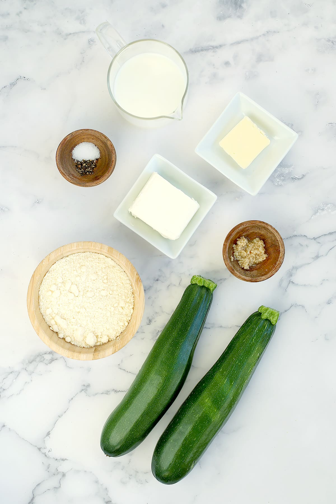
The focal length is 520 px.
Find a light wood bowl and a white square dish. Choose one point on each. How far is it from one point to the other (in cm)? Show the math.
Light wood bowl: pixel (54, 336), depth ≈ 51.6 cm
White square dish: pixel (261, 160), depth ≈ 54.9 cm
Difference in the image plane ≈ 28.0 cm
Depth difference = 54.9 - 51.6 = 3.3 cm
Distance = √(difference in the image plane² + depth difference²) = √(28.0² + 3.3²) = 28.2 cm
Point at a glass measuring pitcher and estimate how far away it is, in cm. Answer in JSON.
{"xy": [145, 78], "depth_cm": 50.6}
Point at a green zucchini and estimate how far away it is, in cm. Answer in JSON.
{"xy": [159, 372], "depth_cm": 51.1}
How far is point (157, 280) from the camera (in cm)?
56.6
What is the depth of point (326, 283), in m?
0.566
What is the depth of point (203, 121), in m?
0.562
